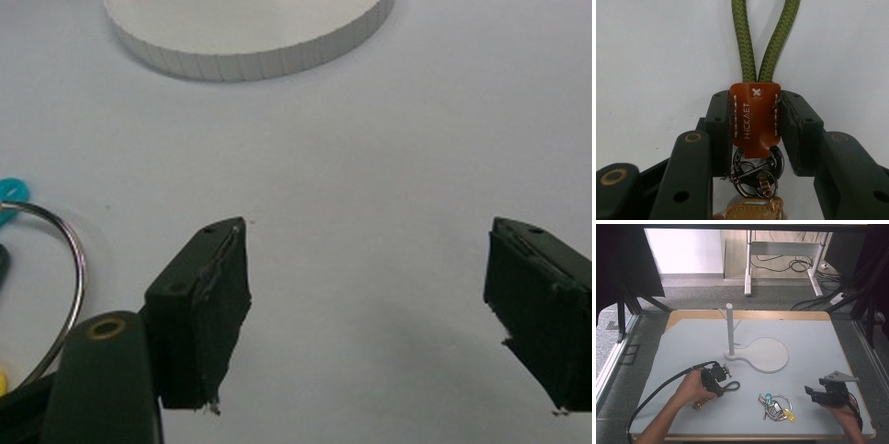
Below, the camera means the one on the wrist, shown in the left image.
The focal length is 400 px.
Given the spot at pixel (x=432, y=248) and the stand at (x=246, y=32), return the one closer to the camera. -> The spot at pixel (x=432, y=248).
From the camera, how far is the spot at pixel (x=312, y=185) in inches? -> ~6.5in.
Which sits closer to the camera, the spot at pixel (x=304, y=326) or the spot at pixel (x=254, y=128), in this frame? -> The spot at pixel (x=304, y=326).
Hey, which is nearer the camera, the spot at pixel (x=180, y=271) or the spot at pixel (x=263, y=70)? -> The spot at pixel (x=180, y=271).
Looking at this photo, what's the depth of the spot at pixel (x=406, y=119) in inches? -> ~7.0in.
